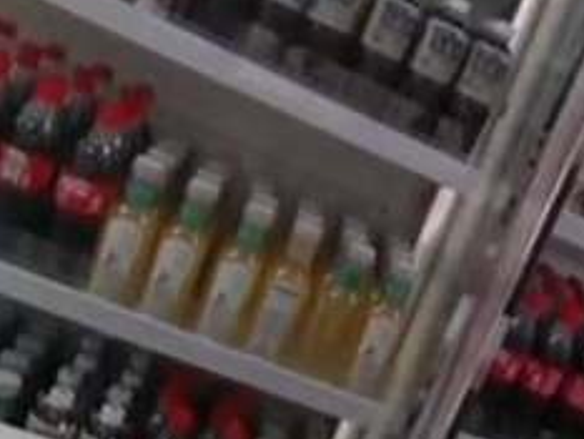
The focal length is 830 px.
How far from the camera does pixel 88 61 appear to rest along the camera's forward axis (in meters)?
1.433

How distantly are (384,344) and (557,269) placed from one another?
487mm

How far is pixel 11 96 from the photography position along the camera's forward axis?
1.143 meters

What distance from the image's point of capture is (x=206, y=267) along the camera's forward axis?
3.866ft

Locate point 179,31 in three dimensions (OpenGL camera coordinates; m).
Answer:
(-0.132, 0.231, -1.104)

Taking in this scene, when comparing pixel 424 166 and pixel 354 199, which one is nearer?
pixel 424 166

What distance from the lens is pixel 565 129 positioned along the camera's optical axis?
1008mm

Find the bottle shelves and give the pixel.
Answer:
[179, 139]

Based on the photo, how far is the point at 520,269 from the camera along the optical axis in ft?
3.398

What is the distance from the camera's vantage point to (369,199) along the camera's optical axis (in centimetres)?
147.4

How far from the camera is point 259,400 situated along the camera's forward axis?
1.326m

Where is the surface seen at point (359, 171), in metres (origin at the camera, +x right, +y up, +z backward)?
(0.122, 0.082, -1.468)

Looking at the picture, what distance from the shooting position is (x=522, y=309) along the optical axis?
117.2 cm

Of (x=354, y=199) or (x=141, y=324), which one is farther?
(x=354, y=199)

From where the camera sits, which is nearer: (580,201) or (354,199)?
(580,201)

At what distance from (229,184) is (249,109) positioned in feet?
0.798

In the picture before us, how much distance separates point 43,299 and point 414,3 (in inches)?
24.54

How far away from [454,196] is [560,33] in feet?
1.384
